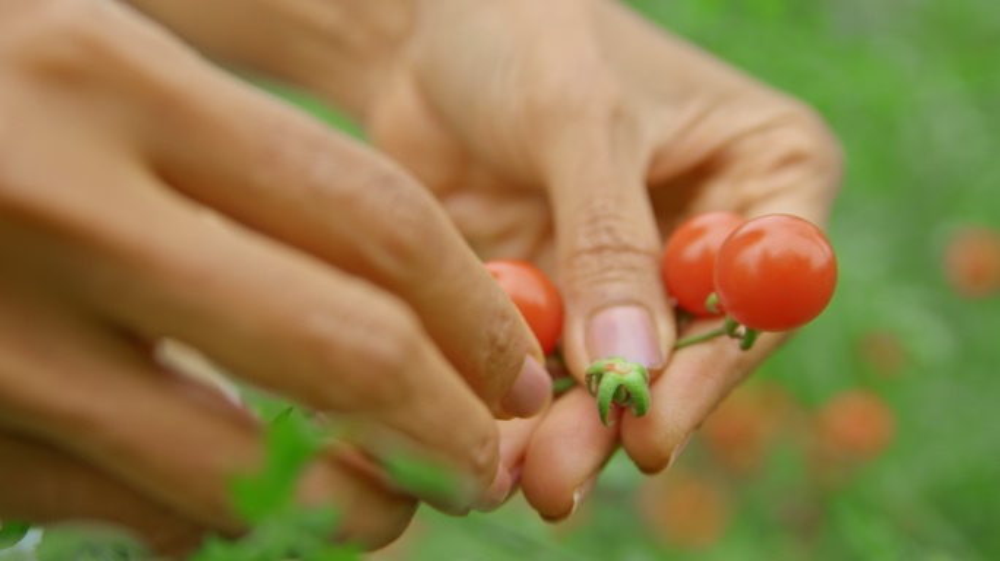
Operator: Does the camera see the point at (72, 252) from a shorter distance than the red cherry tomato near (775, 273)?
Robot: Yes.
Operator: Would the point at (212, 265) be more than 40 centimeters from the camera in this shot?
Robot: No.
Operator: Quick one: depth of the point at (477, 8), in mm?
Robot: 407
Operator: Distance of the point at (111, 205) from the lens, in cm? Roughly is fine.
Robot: 20
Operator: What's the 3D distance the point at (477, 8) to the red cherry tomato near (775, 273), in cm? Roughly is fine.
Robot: 15
